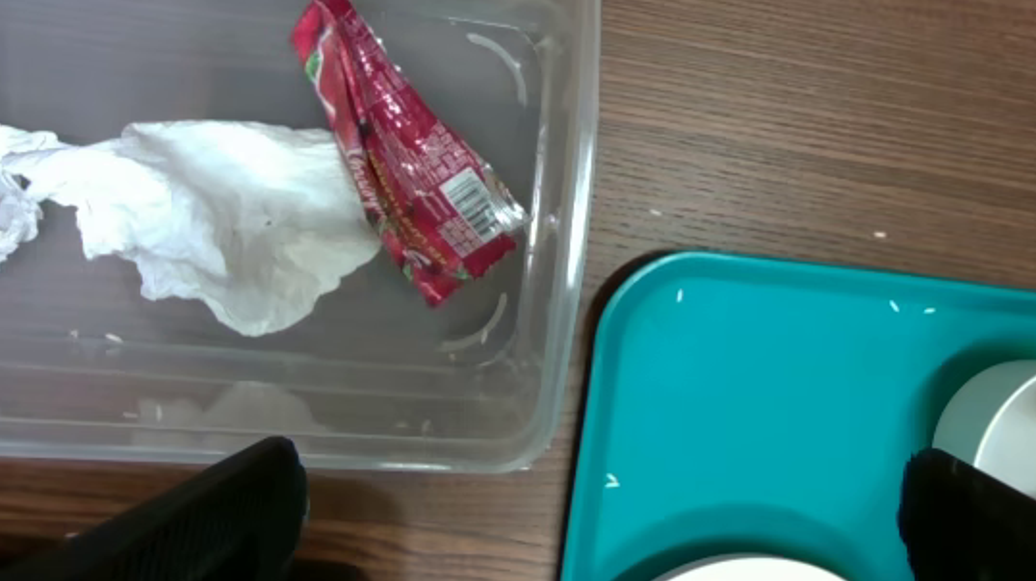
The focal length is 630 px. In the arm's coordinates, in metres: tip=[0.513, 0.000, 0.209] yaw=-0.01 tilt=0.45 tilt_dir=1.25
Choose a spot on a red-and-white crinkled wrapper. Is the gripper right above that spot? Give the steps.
Red-and-white crinkled wrapper: pixel (445, 214)
Going straight down, the gripper lands at: (552, 346)
Offset right in the picture ≈ -0.042 m
Offset up in the picture ≈ 0.046 m
Picture right, in the arm's axes = (cos(yaw), sin(yaw)) = (cos(-0.01), sin(-0.01)) = (1.000, -0.010)
Picture up, in the arm's axes = (-sin(yaw), cos(yaw)) = (0.010, 1.000)
Move = offset right × picture right + offset up × picture up = -0.042 × (1.000, -0.010) + 0.046 × (0.010, 1.000) = (-0.042, 0.046) m
Goal = tip + move = (0.513, 0.000) + (-0.042, 0.046) = (0.471, 0.046) m
Length of the move = √((-0.042)² + 0.046²) = 0.062 m
Lined up (within 0.02 m)? 0.062 ≥ 0.02, so no
